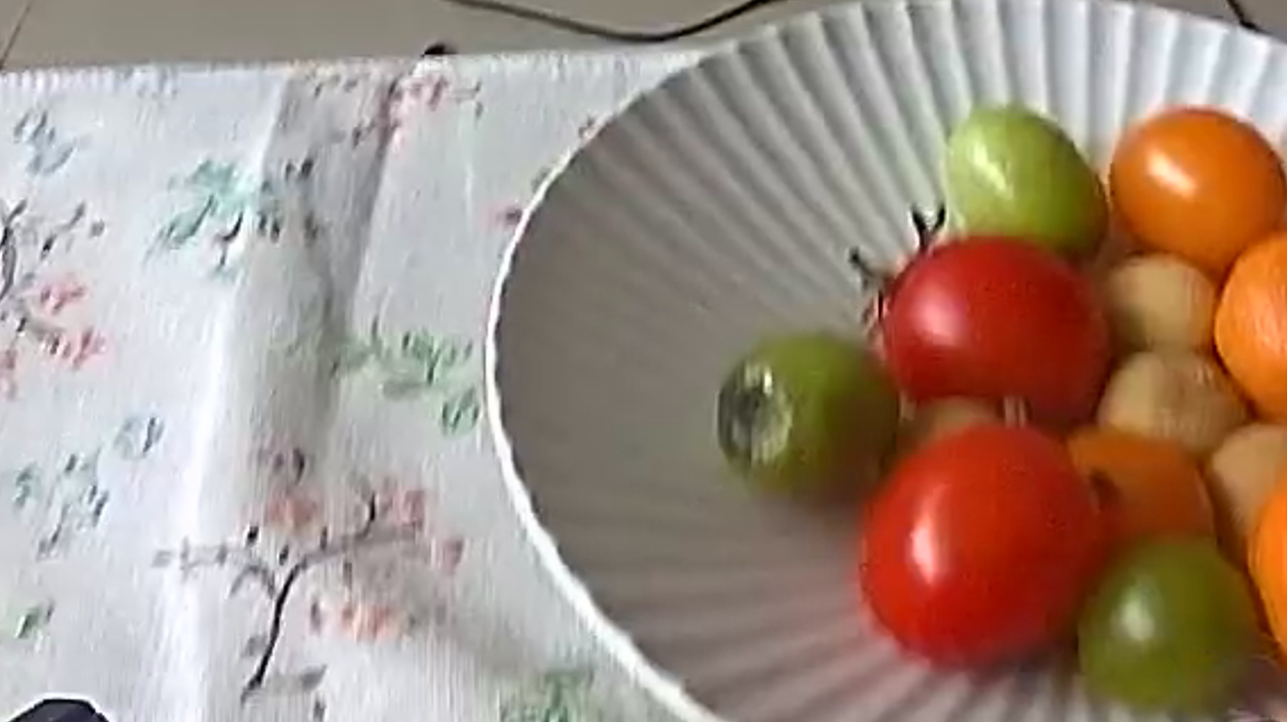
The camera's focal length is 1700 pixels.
Which edge of the photo, left or right, is the red tomato at (986, 530) nearer to?
right
Would the test x > width / 2 evaluate to true for the red tomato at (986, 530)?
yes
